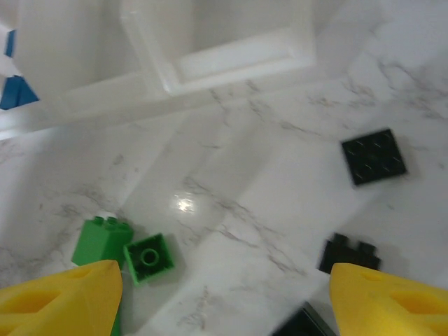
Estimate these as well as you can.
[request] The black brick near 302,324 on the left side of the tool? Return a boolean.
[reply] false
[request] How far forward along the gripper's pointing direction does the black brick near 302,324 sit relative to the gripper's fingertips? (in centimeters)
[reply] 4.5cm
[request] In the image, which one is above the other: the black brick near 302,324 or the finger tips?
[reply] the finger tips
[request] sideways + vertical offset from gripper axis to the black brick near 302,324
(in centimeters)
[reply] right by 4.8cm, then down by 8.6cm
